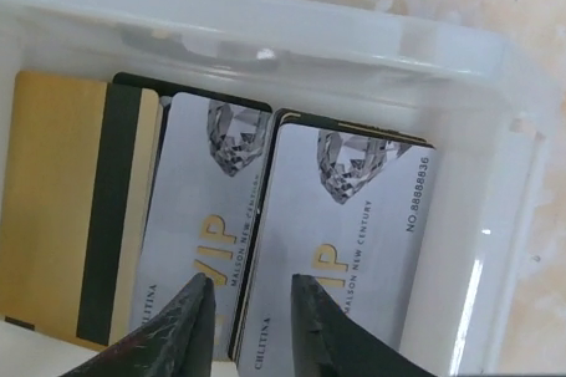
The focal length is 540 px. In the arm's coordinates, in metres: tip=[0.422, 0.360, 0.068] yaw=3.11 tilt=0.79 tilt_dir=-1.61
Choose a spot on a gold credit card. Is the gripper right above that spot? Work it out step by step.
Gold credit card: at (83, 136)
Going straight down, the gripper lands at: (255, 265)
Offset right in the image ≈ -0.055 m
Offset up in the image ≈ 0.041 m
Image right, in the arm's axes = (cos(yaw), sin(yaw)) = (cos(3.11), sin(3.11)) = (-1.000, 0.032)
Image up, in the arm's axes = (-sin(yaw), cos(yaw)) = (-0.032, -1.000)
Move = offset right × image right + offset up × image up = -0.055 × (-1.000, 0.032) + 0.041 × (-0.032, -1.000) = (0.054, -0.043) m
New position = tip + move = (0.422, 0.360) + (0.054, -0.043) = (0.476, 0.317) m
Distance to move = √(0.054² + (-0.043)²) = 0.069 m
Lined up (within 0.02 m)? 0.069 ≥ 0.02, so no
